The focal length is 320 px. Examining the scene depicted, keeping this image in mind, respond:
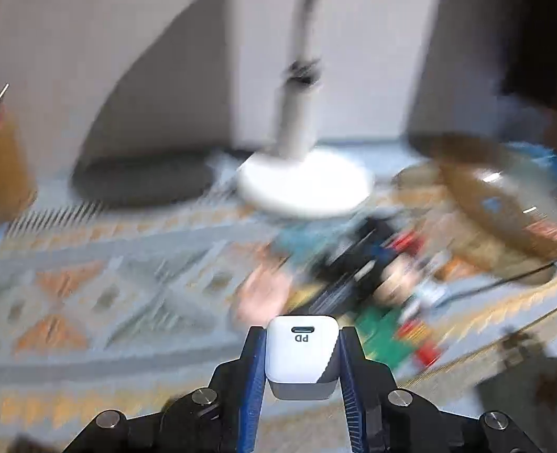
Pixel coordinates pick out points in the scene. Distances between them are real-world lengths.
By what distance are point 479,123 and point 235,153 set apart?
46.0 cm

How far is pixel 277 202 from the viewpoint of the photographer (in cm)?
33.3

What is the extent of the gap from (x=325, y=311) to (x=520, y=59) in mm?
452

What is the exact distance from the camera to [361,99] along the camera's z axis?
1.451ft

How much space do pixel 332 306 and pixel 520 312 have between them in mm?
210

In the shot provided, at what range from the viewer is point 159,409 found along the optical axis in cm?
17.3

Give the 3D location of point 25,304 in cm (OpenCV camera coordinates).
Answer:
(-23.2, 6.4, 22.1)

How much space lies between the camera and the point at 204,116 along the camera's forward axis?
0.409 metres

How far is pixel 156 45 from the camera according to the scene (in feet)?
1.083

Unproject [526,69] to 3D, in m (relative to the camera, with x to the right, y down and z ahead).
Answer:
(0.363, -0.248, 0.334)

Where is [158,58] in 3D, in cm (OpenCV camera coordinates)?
(-15.0, -21.0, 34.2)

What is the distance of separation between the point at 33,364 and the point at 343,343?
0.774 feet

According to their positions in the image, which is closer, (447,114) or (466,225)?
(466,225)

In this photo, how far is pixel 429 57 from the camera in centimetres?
41.4

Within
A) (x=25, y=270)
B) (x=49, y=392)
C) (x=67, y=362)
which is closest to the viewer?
(x=49, y=392)

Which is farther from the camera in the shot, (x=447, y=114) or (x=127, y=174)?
(x=447, y=114)

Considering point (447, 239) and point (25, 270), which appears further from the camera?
point (447, 239)

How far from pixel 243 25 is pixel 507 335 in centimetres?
44.6

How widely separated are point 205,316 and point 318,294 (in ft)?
0.288

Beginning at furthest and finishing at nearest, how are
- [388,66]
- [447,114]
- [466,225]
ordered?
[447,114] > [388,66] > [466,225]

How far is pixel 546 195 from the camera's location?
0.385 meters

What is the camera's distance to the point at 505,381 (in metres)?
0.192

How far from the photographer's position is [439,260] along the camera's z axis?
305 millimetres
